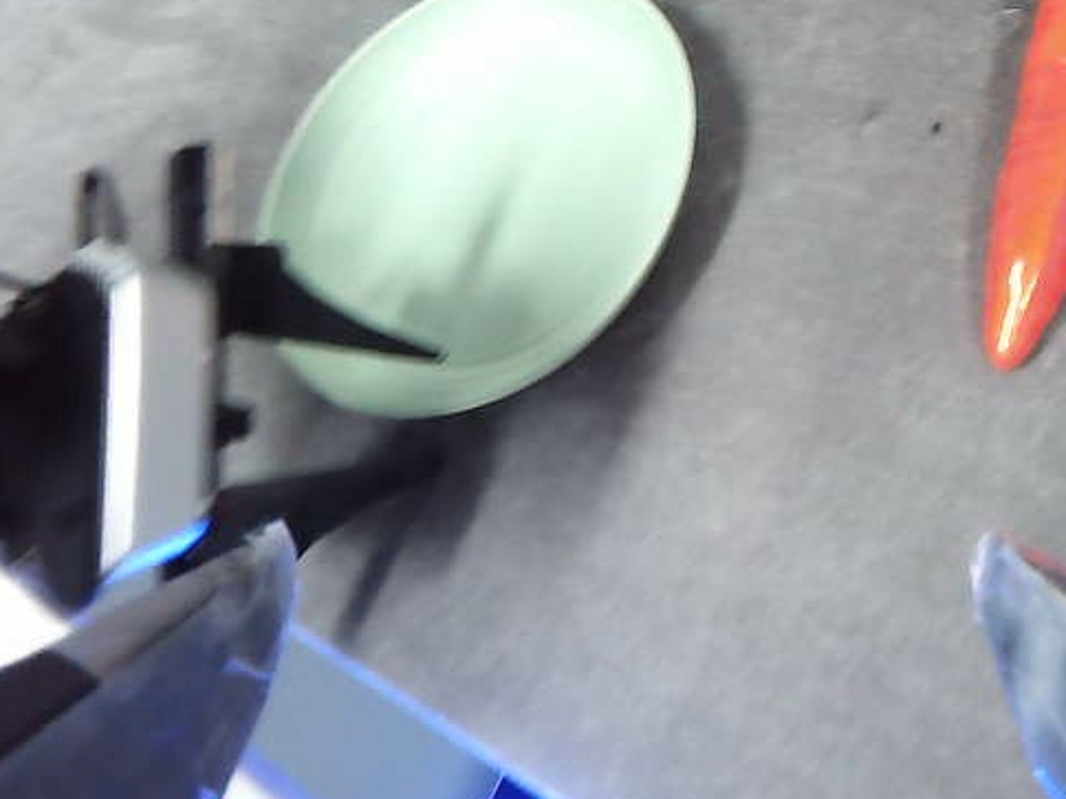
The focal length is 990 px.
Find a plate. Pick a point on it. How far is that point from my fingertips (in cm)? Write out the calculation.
Where the fingertips would meet: at (642, 560), depth ~ 13.4 cm
Plate: at (496, 150), depth ~ 42.6 cm
Forward = object depth - fingertip depth = 42.6 - 13.4 = 29.2 cm
Right of the fingertips ~ -6.3 cm
Down from the fingertips ~ -12.0 cm
Distance = sqrt(forward**2 + right**2 + down**2) = sqrt(29.2**2 + (-6.3)**2 + (-12.0)**2) = 32.2 cm
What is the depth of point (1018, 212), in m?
0.300
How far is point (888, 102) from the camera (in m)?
0.355
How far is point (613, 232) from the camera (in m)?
0.381
